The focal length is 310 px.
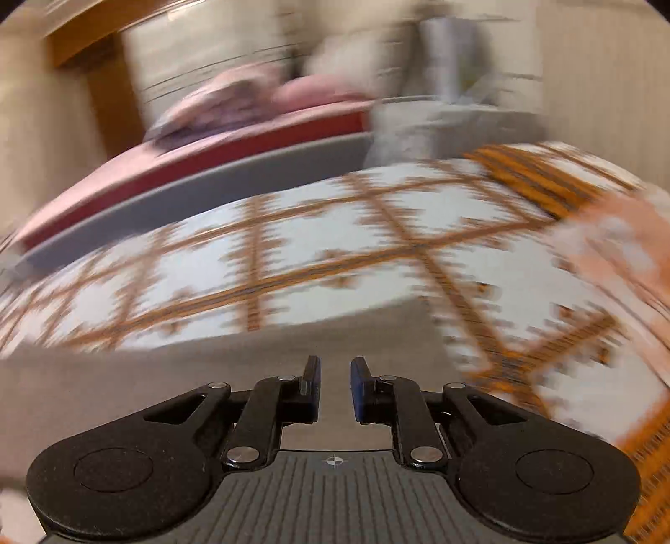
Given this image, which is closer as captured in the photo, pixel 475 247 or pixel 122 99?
pixel 475 247

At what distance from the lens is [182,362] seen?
268 mm

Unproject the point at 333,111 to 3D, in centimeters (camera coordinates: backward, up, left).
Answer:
(-105.6, 68.5, 0.8)

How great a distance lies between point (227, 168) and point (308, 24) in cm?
311.0

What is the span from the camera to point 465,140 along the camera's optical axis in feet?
2.268

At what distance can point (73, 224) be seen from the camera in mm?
972

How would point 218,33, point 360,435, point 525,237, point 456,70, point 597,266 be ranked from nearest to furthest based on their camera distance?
point 360,435, point 597,266, point 525,237, point 456,70, point 218,33

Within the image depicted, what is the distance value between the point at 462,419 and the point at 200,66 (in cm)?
407.8

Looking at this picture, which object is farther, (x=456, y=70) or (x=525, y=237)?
(x=456, y=70)

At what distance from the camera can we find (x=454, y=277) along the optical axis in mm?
327

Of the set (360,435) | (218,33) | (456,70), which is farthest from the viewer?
(218,33)

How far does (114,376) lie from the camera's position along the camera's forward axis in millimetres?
265

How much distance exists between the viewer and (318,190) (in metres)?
0.572

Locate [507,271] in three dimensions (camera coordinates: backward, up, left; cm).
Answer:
(-32.2, 2.1, -19.9)

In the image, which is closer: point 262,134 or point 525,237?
point 525,237

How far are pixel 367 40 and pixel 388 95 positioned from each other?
0.515 m

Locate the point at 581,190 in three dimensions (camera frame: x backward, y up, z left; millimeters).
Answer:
(-368, 161, -398)

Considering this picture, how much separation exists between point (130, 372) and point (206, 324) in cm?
10.3

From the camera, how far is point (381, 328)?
0.270 m

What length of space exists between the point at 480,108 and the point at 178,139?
3.590 feet

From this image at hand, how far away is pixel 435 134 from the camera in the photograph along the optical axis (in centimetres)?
67.1

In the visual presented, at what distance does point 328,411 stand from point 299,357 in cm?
5.9

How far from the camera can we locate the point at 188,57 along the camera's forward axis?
8.516 ft
